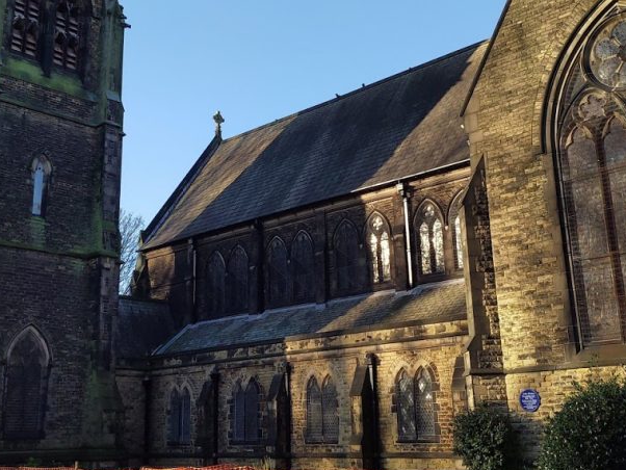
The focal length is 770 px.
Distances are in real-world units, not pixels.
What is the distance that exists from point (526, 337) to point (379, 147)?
1237 centimetres

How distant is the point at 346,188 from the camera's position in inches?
1032

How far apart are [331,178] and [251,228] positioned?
3779 millimetres

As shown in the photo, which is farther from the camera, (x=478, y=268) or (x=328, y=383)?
(x=328, y=383)

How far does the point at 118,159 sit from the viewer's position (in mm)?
29516

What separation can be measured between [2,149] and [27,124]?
1.46 meters

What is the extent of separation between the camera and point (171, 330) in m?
31.0

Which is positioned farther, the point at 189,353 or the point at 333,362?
the point at 189,353

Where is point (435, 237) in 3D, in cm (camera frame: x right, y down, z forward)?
(373, 6, 2370)

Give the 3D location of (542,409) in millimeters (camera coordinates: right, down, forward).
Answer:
(4515, 3416, 15590)

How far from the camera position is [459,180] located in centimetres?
2293

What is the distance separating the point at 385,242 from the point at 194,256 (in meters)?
9.19

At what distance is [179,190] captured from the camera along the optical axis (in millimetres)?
36982

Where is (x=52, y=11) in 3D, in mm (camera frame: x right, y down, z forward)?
(-10077, -8619, 28975)

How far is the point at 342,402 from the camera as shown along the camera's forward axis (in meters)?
22.4

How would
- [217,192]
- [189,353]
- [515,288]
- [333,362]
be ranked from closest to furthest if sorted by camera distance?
[515,288] → [333,362] → [189,353] → [217,192]

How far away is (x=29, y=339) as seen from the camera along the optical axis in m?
25.6

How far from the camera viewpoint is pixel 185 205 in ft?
114

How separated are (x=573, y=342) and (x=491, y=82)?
6089mm

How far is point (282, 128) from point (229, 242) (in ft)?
22.8

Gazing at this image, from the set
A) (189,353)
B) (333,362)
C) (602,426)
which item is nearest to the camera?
(602,426)

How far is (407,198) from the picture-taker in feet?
79.6

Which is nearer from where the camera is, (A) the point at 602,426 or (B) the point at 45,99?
(A) the point at 602,426
